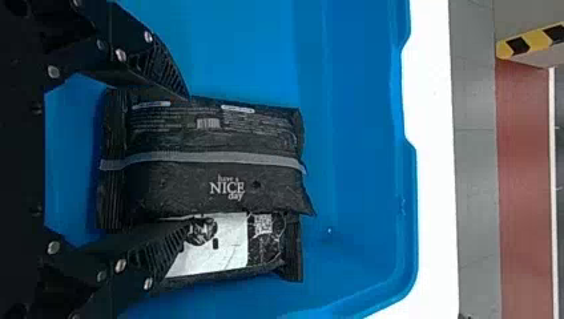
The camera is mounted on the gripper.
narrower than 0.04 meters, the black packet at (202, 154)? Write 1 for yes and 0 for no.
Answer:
0
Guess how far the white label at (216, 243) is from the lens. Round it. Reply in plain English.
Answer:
The distance from the camera to the white label at (216, 243) is 0.19 meters.
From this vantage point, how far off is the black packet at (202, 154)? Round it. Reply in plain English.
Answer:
The black packet at (202, 154) appears at a camera distance of 0.18 meters.
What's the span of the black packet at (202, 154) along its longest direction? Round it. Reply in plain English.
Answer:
The longest side of the black packet at (202, 154) is approximately 0.13 meters.
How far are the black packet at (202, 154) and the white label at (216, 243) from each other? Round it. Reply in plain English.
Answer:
The real-world distance between the black packet at (202, 154) and the white label at (216, 243) is approximately 0.06 meters.
